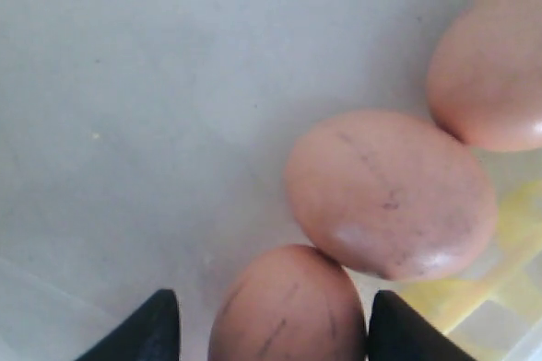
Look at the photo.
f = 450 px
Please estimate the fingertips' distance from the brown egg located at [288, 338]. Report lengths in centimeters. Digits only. 1.7
